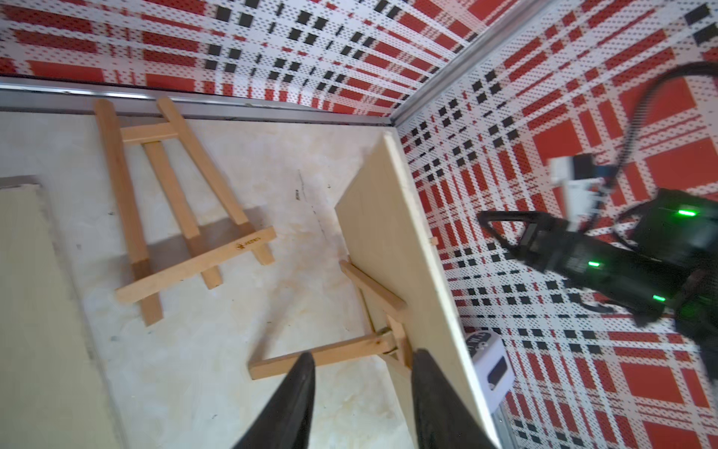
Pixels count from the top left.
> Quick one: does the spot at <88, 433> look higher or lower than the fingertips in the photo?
lower
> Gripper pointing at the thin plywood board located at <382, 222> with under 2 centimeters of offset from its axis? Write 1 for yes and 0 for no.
0
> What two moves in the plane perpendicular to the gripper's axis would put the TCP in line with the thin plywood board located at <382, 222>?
right 2.0 centimeters, down 2.8 centimeters
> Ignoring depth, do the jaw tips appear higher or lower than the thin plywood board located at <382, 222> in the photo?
lower
